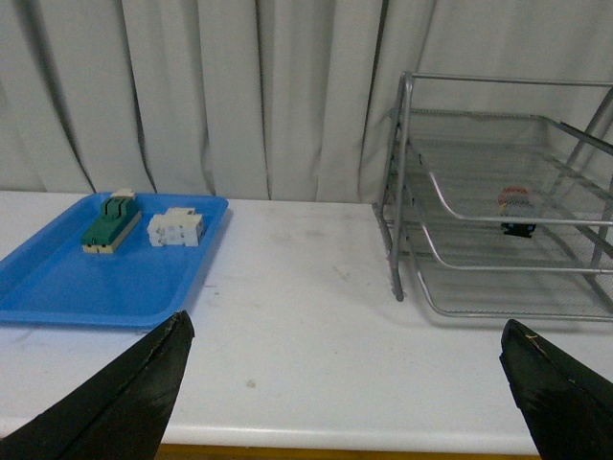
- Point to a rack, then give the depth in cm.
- (397, 192), 52 centimeters
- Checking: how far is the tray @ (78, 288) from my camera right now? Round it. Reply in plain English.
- In camera coordinates, the tray @ (78, 288) has a depth of 51 centimeters.
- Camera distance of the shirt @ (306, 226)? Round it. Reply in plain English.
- The camera can't see the shirt from here.
